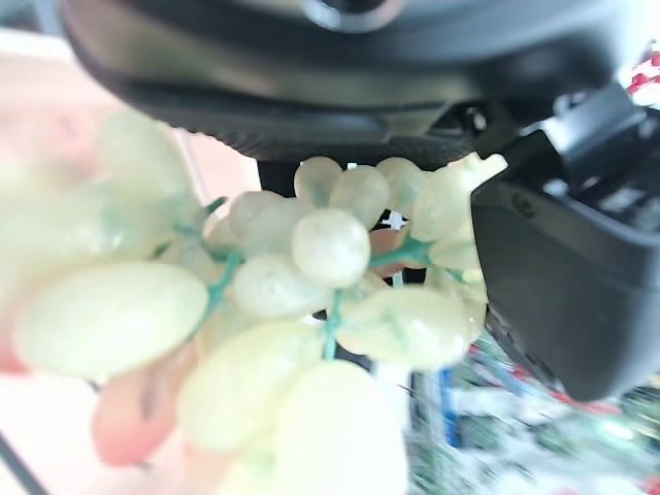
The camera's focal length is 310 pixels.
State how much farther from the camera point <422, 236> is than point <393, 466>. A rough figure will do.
3 centimeters
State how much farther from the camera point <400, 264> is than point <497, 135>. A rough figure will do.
5 centimeters
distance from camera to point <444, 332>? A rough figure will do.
8 centimeters
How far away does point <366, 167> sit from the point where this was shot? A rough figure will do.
10 centimeters
